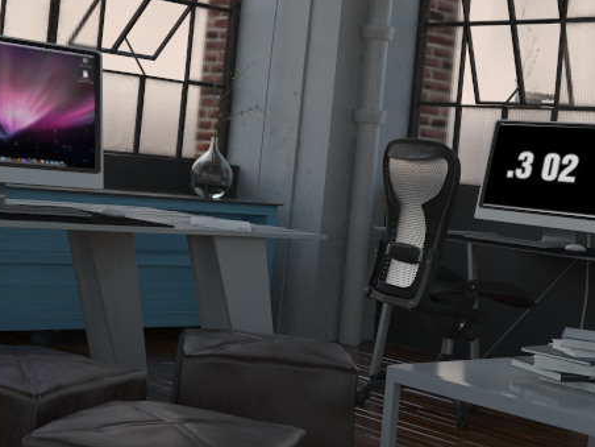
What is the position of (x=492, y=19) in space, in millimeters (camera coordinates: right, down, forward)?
(1057, -1106, 6341)

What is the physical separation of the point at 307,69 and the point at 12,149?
2.95m

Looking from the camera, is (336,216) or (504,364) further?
(336,216)

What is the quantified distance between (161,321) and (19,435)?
327 centimetres

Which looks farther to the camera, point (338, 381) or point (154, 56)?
point (154, 56)

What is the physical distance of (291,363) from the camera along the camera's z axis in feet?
10.0

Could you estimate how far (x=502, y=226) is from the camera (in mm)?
6087

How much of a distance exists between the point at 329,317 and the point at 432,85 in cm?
144

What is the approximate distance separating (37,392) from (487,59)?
4.47 m

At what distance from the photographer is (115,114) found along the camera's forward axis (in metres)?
6.31

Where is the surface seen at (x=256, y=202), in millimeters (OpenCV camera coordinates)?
(-217, -111, 6081)

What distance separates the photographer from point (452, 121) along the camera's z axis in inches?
257

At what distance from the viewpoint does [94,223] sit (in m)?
3.47

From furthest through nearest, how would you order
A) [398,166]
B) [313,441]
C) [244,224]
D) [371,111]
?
1. [371,111]
2. [398,166]
3. [244,224]
4. [313,441]

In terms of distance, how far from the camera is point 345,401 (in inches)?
121

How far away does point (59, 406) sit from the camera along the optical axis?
8.24 feet

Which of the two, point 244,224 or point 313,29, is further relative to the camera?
point 313,29

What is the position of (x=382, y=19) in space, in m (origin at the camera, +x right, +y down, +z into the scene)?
(0.46, -1.10, 6.29)

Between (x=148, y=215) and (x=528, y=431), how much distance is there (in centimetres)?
169

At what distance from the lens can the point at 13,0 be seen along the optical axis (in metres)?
5.80

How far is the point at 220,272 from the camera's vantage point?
12.8ft

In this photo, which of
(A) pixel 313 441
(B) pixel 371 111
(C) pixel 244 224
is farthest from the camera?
(B) pixel 371 111

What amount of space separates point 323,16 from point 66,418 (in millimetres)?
4383
